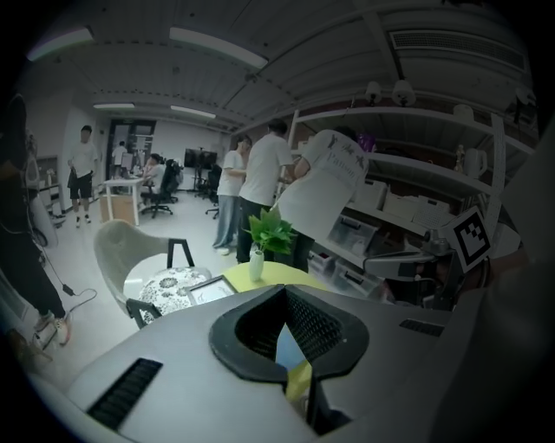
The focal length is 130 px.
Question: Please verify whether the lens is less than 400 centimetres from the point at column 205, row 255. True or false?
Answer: true

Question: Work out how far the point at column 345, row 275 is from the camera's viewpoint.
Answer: 106.8 centimetres

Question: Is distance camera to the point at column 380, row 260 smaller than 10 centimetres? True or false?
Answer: false

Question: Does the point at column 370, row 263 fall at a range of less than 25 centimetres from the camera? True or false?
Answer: true

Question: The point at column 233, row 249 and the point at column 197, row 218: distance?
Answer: 139.7 centimetres

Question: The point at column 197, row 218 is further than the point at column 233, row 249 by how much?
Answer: 72.4 centimetres

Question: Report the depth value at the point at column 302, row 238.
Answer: 87.7 centimetres

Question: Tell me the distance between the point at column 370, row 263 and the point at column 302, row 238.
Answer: 70.8 centimetres

